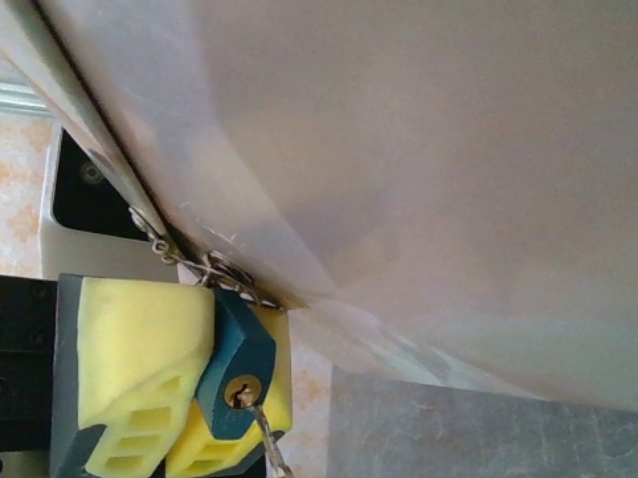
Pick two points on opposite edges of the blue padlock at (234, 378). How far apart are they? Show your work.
Physical size ≈ 3.0 cm
Edge pixels: (224, 439), (247, 304)
Size in the image = sqrt((247 - 224)^2 + (439 - 304)^2) = 137 px
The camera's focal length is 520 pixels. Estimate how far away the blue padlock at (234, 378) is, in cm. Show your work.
Depth = focal length * physical size / size in the image = 520 * 3.0 / 137 = 11.4 cm
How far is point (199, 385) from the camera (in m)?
0.112
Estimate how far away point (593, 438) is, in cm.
19.3
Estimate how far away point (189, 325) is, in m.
0.105
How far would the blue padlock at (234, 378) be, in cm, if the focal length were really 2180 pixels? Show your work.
Depth = focal length * physical size / size in the image = 2180 * 3.0 / 137 = 47.7 cm
